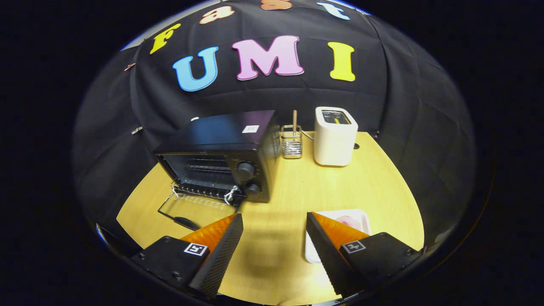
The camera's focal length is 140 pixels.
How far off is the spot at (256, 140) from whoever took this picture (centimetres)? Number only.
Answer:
26.2
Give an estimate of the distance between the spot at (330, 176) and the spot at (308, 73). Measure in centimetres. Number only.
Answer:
60.8
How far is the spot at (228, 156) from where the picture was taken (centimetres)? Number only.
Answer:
25.4
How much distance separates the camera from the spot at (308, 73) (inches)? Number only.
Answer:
23.1
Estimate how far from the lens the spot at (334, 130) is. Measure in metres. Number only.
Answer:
0.352
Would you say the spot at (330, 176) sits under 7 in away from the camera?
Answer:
No
